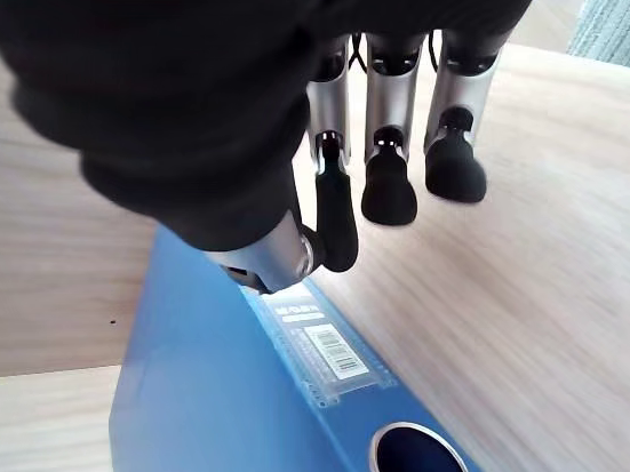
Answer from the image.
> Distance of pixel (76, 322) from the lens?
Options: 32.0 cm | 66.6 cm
32.0 cm
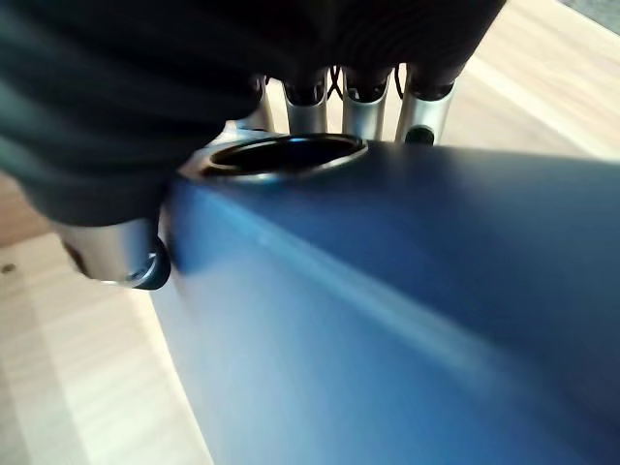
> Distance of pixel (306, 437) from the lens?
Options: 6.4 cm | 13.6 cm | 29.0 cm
6.4 cm
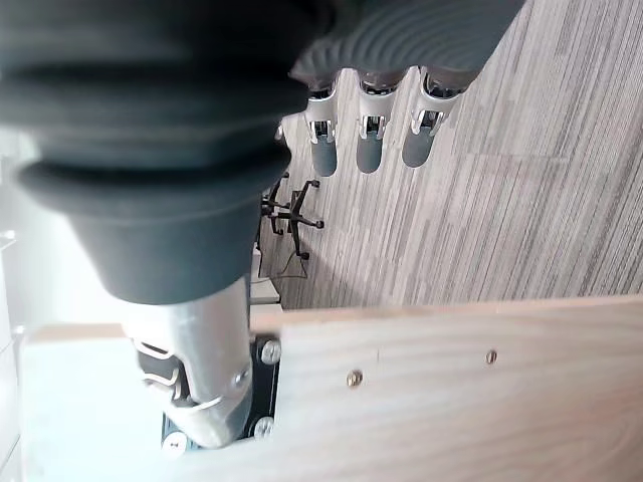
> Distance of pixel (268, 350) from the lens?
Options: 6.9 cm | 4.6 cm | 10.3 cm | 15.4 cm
15.4 cm
